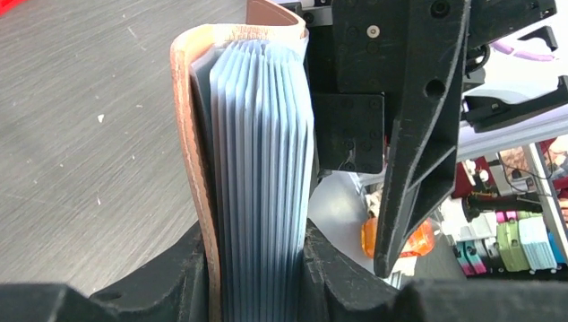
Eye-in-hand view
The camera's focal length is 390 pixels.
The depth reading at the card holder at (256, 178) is 93 millimeters.
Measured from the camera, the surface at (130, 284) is 76 millimeters away.
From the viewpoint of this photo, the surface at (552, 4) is 224 millimeters away.
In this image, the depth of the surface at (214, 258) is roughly 101 millimeters.
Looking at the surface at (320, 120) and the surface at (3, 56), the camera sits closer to the surface at (320, 120).
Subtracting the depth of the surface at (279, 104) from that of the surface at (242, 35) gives 21 millimeters.
